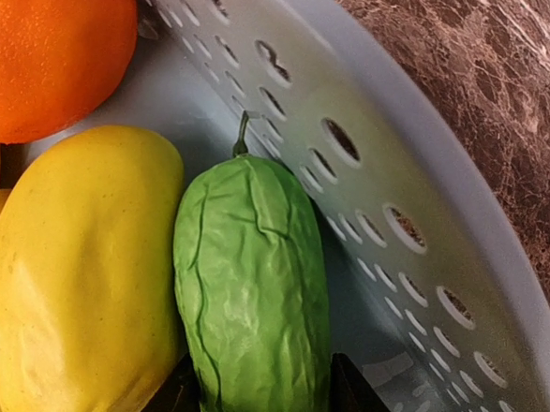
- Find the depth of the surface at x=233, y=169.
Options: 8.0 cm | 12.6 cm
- 8.0 cm
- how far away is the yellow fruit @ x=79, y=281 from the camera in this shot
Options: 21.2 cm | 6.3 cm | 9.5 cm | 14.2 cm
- 6.3 cm
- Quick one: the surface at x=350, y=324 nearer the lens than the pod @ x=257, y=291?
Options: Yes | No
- No
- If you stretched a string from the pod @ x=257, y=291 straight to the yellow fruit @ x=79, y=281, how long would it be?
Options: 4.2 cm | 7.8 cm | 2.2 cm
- 4.2 cm
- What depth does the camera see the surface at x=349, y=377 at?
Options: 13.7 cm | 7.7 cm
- 7.7 cm
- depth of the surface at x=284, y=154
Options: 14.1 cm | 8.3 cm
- 8.3 cm
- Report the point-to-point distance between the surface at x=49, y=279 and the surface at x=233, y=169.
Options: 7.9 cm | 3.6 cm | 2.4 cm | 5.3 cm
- 5.3 cm
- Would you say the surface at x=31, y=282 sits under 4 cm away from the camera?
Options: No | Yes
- No
